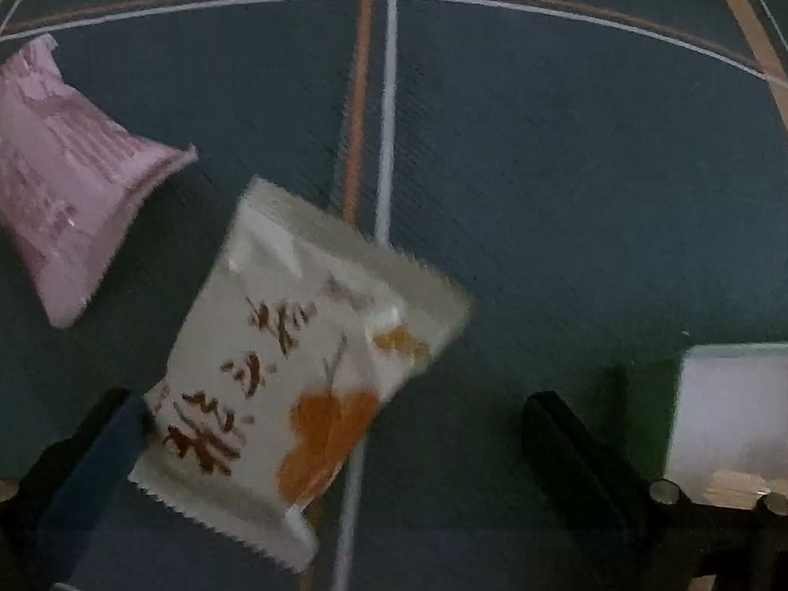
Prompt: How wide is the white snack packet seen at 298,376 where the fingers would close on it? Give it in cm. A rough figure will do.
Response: ~5 centimetres

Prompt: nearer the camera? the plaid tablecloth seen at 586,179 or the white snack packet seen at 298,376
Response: the white snack packet

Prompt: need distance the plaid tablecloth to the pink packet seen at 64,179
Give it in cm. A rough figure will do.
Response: ~15 centimetres

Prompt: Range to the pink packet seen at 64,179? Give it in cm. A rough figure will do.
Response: ~11 centimetres

